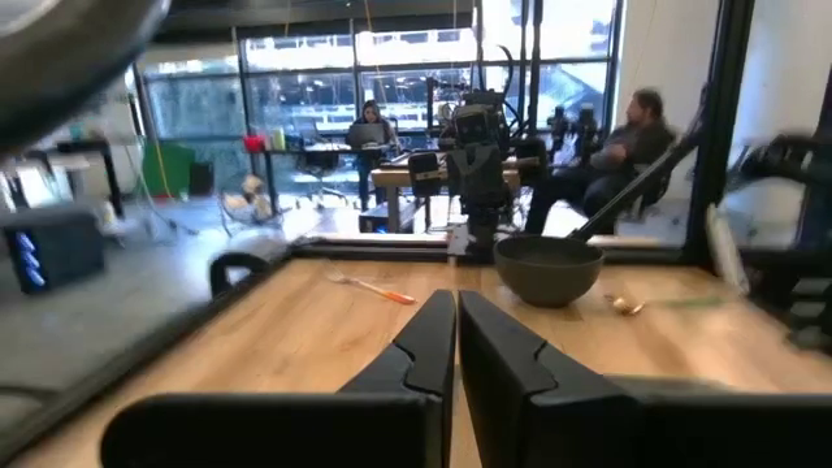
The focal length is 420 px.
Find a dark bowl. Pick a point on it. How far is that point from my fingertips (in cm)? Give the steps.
Where the fingertips would meet: pixel (458, 313), depth ≈ 11.0 cm
Dark bowl: pixel (547, 274), depth ≈ 56.3 cm
Ahead = object depth − fingertip depth = 56.3 − 11.0 = 45.3 cm
Right of the fingertips ≈ 16.2 cm
Down from the fingertips ≈ 2.8 cm
Straight-line distance = √(ahead² + right² + down²) = √(45.3² + 16.2² + 2.8²) = 48.2 cm
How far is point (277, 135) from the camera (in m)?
4.550
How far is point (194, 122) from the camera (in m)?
4.698
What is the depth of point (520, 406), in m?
0.061
